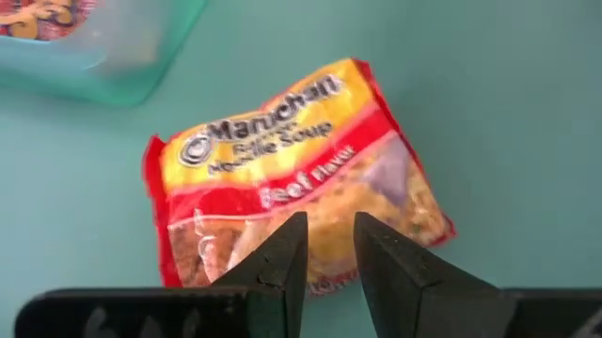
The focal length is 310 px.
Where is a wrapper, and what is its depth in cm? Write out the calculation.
Position in the image: (293, 178)
Edge pixels: (159, 249), (409, 145)
Size in pixels = √((409 - 159)² + (249 - 145)²) = 271 px
Physical size ≈ 12.3 cm
Distance = focal length · physical size / size in pixels = 310 · 12.3 / 271 = 14.1 cm
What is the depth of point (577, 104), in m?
0.172
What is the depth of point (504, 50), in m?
0.195
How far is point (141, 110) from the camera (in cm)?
22.2
